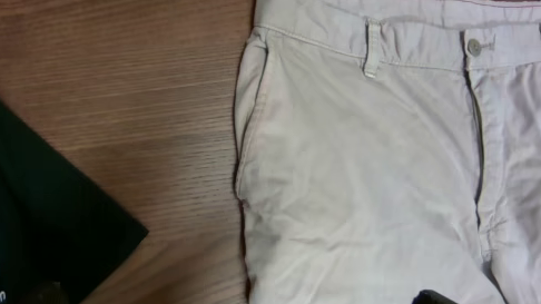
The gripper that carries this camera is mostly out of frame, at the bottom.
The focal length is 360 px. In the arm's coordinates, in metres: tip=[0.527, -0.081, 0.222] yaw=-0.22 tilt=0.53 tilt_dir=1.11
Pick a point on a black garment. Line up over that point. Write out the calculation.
Black garment: at (67, 234)
Going straight down, the gripper lands at: (203, 226)
Offset right in the picture ≈ -0.113 m
Offset up in the picture ≈ -0.006 m
Picture right, in the arm's axes = (cos(yaw), sin(yaw)) = (cos(-0.22), sin(-0.22)) = (0.976, -0.218)
Picture up, in the arm's axes = (-sin(yaw), cos(yaw)) = (0.218, 0.976)
Move = offset right · picture right + offset up · picture up = -0.113 · (0.976, -0.218) + (-0.006) · (0.218, 0.976) = (-0.112, 0.019) m
Goal = tip + move = (0.527, -0.081) + (-0.112, 0.019) = (0.415, -0.062) m
Length of the move = √((-0.112)² + 0.019²) = 0.114 m
Lined up before moving (within 0.02 m)? 0.114 ≥ 0.02, so no
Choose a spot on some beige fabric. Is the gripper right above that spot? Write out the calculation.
Beige fabric: at (415, 174)
Going straight down, the gripper lands at: (203, 226)
Offset right in the picture ≈ 0.204 m
Offset up in the picture ≈ 0.050 m
Picture right, in the arm's axes = (cos(yaw), sin(yaw)) = (cos(-0.22), sin(-0.22)) = (0.976, -0.218)
Picture up, in the arm's axes = (-sin(yaw), cos(yaw)) = (0.218, 0.976)
Move = offset right · picture right + offset up · picture up = 0.204 · (0.976, -0.218) + 0.050 · (0.218, 0.976) = (0.210, 0.004) m
Goal = tip + move = (0.527, -0.081) + (0.210, 0.004) = (0.737, -0.077) m
Length of the move = √(0.210² + 0.004²) = 0.210 m
Lined up (within 0.02 m)? 0.210 ≥ 0.02, so no
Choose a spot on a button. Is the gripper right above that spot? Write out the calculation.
Button: at (473, 45)
Going straight down, the gripper lands at: (203, 226)
Offset right in the picture ≈ 0.268 m
Offset up in the picture ≈ 0.181 m
Picture right, in the arm's axes = (cos(yaw), sin(yaw)) = (cos(-0.22), sin(-0.22)) = (0.976, -0.218)
Picture up, in the arm's axes = (-sin(yaw), cos(yaw)) = (0.218, 0.976)
Move = offset right · picture right + offset up · picture up = 0.268 · (0.976, -0.218) + 0.181 · (0.218, 0.976) = (0.301, 0.118) m
Goal = tip + move = (0.527, -0.081) + (0.301, 0.118) = (0.828, 0.037) m
Length of the move = √(0.301² + 0.118²) = 0.323 m
Lined up (within 0.02 m)? 0.323 ≥ 0.02, so no
